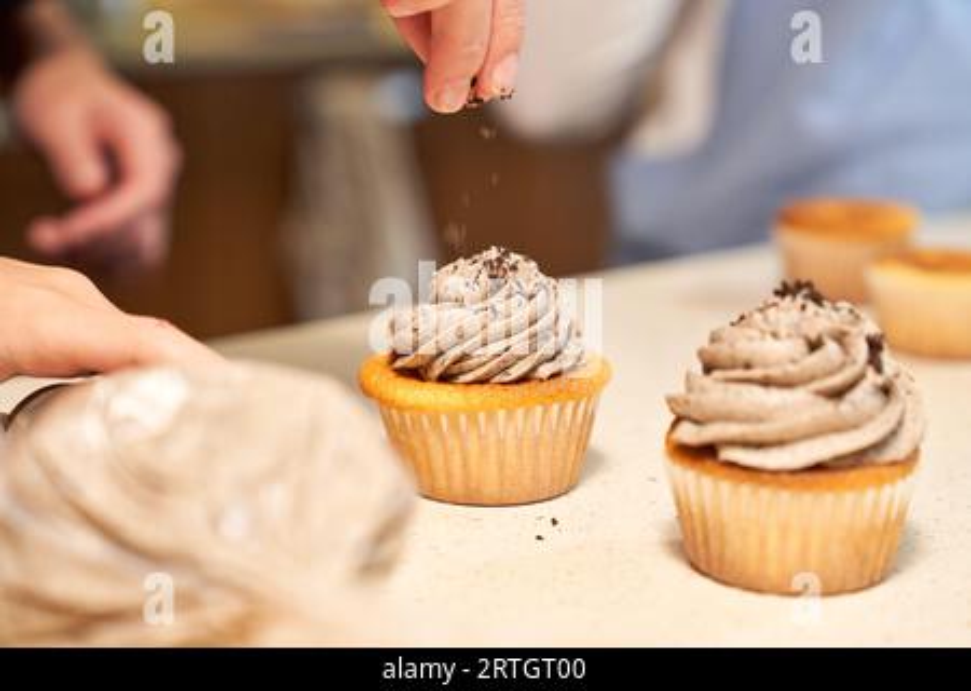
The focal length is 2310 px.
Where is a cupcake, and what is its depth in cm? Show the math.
Location: (795, 450)
Endpoints: (782, 592), (808, 286)
Size in the image = √((808 − 782)² + (592 − 286)²) = 307 px
Physical size ≈ 8.3 cm
Depth = focal length × physical size / size in the image = 2310 × 8.3 / 307 = 62.5 cm
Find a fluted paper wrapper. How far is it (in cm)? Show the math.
Location: (790, 527)
Endpoints: (680, 521), (900, 534)
Size in the image = √((900 − 680)² + (534 − 521)²) = 220 px
Physical size ≈ 5.9 cm
Depth = focal length × physical size / size in the image = 2310 × 5.9 / 220 = 62.0 cm
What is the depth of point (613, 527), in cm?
66.9
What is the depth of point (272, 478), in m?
0.548
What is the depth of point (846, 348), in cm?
62.6
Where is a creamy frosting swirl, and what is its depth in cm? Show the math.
Location: (799, 389)
Endpoints: (669, 396), (915, 391)
Size in the image = √((915 − 669)² + (396 − 391)²) = 246 px
Physical size ≈ 6.6 cm
Depth = focal length × physical size / size in the image = 2310 × 6.6 / 246 = 62.0 cm
